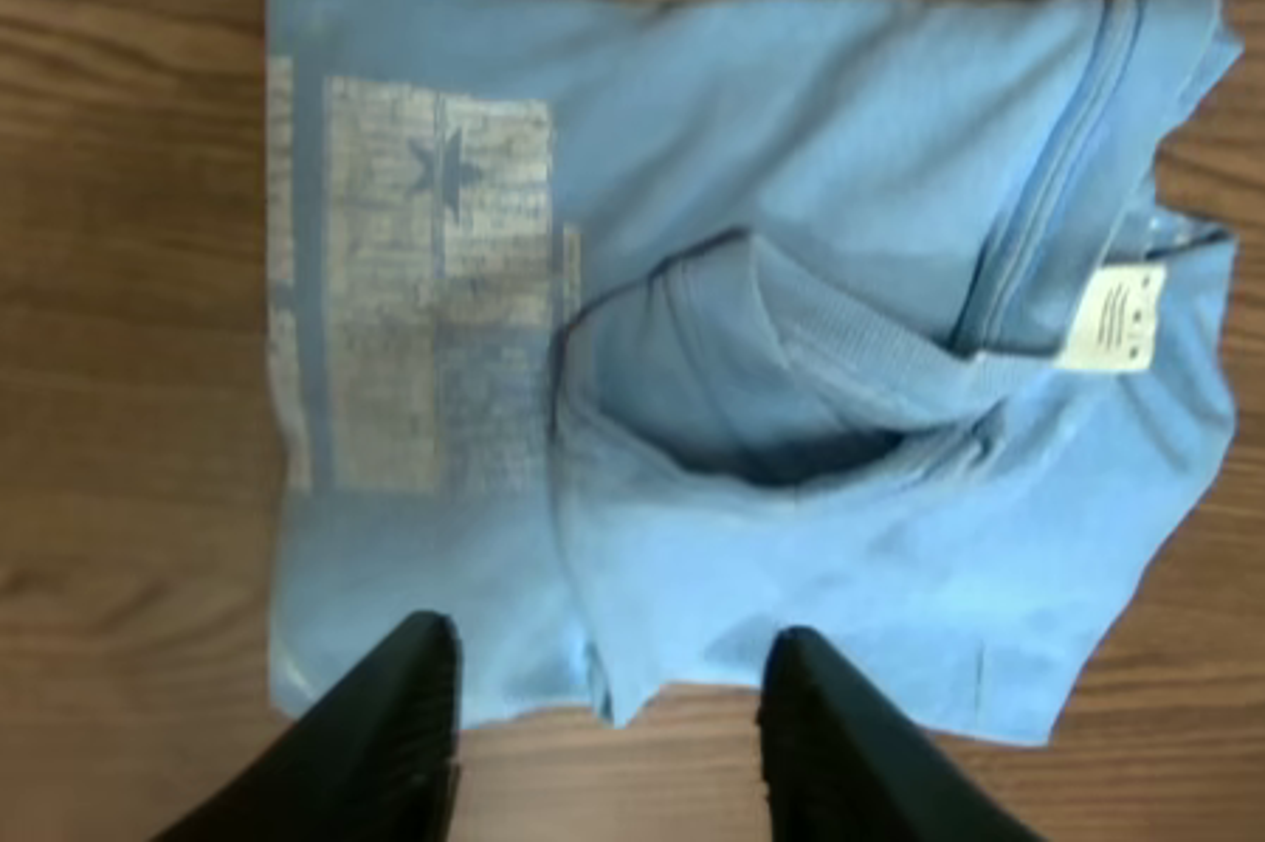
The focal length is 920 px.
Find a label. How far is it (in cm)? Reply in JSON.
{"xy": [1117, 311], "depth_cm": 21.7}
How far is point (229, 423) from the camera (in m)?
0.25
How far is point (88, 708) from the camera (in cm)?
28.8
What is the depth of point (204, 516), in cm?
26.4
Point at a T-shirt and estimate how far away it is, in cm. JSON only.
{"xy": [748, 297], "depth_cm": 20.7}
